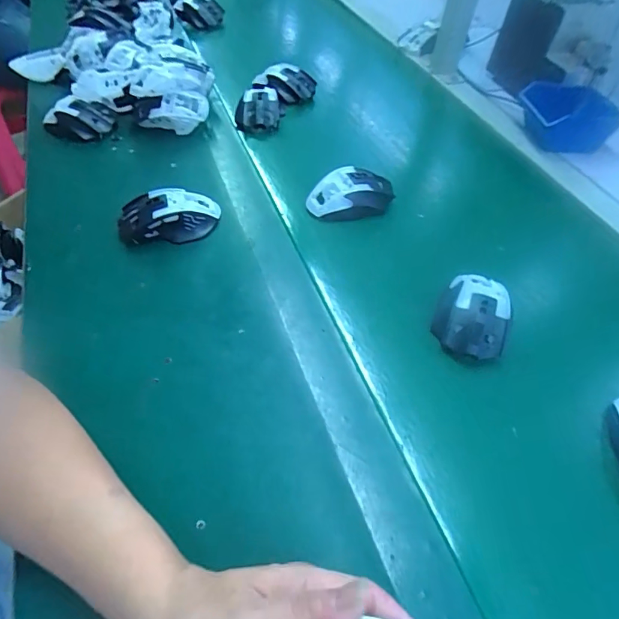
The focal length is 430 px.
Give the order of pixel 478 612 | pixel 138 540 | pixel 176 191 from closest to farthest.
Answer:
1. pixel 138 540
2. pixel 478 612
3. pixel 176 191

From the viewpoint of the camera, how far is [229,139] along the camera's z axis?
26.29 inches

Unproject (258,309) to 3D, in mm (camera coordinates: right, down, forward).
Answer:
(-53, 0, 446)

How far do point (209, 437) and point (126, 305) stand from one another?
0.584ft

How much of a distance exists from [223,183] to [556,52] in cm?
61.1

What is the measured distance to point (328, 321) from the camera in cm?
44.1

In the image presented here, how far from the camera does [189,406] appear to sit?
0.39 metres

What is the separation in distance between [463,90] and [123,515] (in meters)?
0.86

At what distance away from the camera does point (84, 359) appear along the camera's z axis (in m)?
0.41

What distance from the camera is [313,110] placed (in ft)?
2.54

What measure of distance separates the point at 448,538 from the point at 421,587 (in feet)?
0.14

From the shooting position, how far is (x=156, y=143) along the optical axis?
0.64 metres

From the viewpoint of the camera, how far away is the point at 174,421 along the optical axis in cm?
38.0

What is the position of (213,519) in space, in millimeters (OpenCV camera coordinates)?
(-74, 162, 331)

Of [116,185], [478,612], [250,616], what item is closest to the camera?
[250,616]

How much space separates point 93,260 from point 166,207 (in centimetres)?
10.4

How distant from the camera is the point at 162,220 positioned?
1.631 feet

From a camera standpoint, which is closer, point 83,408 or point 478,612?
point 478,612

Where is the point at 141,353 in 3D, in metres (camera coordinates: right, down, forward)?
(-0.162, 0.043, 0.418)

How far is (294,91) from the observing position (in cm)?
72.8

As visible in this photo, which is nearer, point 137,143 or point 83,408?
point 83,408

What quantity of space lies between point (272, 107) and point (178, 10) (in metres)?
0.54

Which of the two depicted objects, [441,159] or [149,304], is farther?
[441,159]
